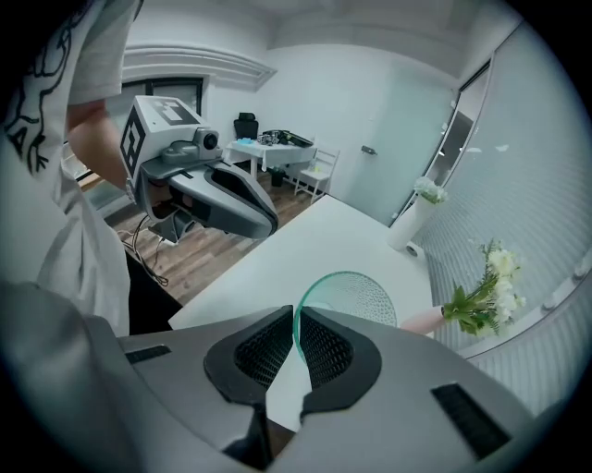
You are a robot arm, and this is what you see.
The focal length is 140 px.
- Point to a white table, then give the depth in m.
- 314,242, 0.45 m
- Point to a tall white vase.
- 413,222
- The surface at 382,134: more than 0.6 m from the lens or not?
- yes
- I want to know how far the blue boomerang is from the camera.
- I can't find the blue boomerang in this picture.
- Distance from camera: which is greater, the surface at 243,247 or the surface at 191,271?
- the surface at 243,247
